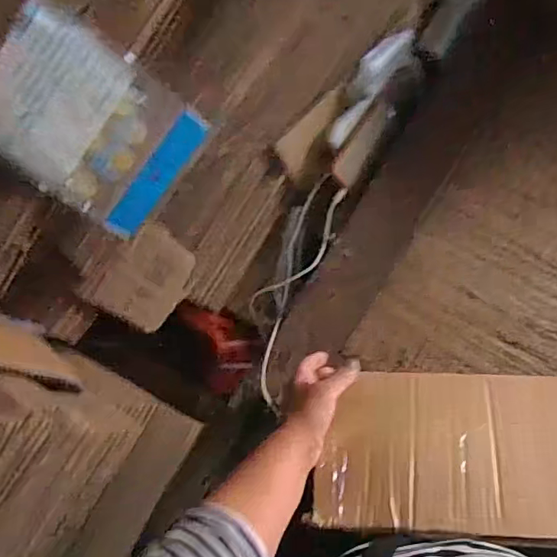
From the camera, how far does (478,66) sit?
65.3cm

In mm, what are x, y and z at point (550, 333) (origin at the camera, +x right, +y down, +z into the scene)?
(347, 70, 617)

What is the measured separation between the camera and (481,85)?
65.2 centimetres

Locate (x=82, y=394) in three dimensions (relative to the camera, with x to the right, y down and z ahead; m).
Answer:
(-0.228, 0.142, 0.626)

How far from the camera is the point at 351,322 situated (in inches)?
25.89

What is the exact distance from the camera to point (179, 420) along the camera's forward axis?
0.680m

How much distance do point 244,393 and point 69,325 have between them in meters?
0.275

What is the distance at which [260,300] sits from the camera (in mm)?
737

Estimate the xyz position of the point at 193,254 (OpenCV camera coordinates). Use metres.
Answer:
(-0.102, -0.024, 0.682)

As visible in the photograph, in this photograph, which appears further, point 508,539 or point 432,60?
point 432,60

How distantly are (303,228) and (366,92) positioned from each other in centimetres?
18.4

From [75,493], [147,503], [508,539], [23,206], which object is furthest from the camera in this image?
[147,503]

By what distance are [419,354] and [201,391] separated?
0.340 metres

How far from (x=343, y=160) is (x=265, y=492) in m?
0.430

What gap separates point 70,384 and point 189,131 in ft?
1.035

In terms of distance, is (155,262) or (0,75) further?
(155,262)

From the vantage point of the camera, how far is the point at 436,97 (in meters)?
0.665

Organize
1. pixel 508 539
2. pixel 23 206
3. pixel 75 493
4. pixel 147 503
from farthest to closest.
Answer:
pixel 147 503, pixel 75 493, pixel 23 206, pixel 508 539

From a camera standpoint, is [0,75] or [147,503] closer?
[0,75]

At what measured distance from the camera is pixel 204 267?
693 mm

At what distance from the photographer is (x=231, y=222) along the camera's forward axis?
0.691m

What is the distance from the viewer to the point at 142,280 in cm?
65.9

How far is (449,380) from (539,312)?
0.529 ft
